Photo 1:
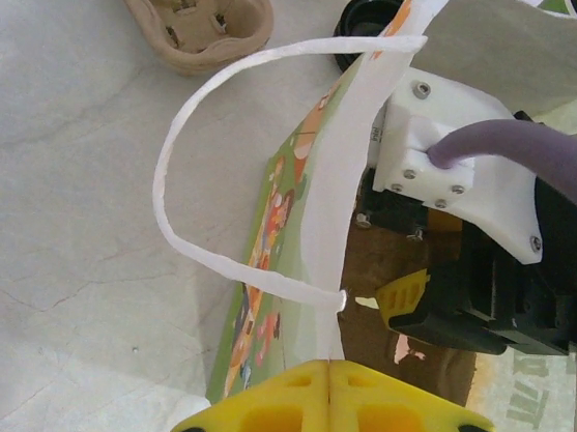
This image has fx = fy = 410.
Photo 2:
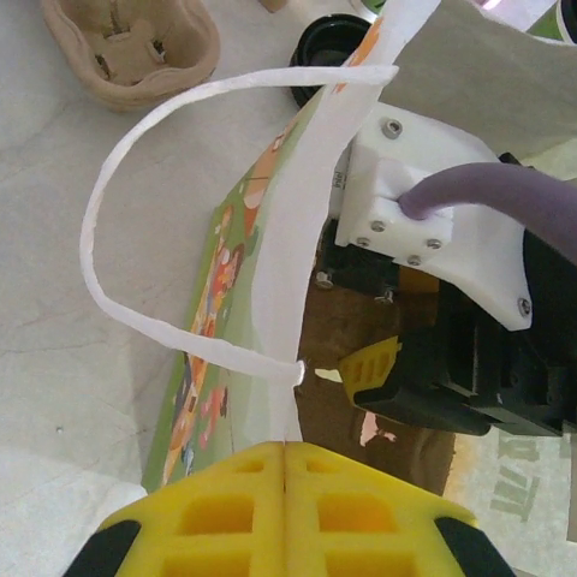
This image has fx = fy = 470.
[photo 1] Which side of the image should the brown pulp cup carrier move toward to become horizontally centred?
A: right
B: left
A
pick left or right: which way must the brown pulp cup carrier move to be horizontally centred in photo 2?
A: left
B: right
B
